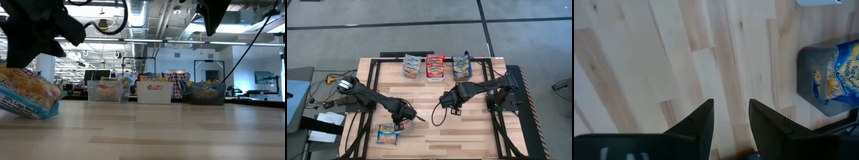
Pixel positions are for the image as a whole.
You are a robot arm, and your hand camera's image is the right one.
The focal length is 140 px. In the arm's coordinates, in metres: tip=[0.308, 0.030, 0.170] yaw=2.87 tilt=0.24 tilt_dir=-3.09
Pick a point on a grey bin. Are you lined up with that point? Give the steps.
Grey bin: at (825, 75)
Where the gripper would land: (702, 64)
Offset right in the image ≈ 0.224 m
Offset up in the image ≈ -0.020 m
Image right, in the arm's axes = (cos(yaw), sin(yaw)) = (cos(2.87), sin(2.87)) = (-0.963, 0.268)
Image up, in the arm's axes = (-sin(yaw), cos(yaw)) = (-0.268, -0.963)
Move = offset right × image right + offset up × image up = 0.224 × (-0.963, 0.268) + (-0.020) × (-0.268, -0.963) = (-0.210, 0.079) m
New position = tip + move = (0.308, 0.030) + (-0.210, 0.079) = (0.098, 0.109) m
Length of the move = √((-0.210)² + 0.079²) = 0.224 m
Lined up (within 0.02 m)? 0.224 ≥ 0.02, so no
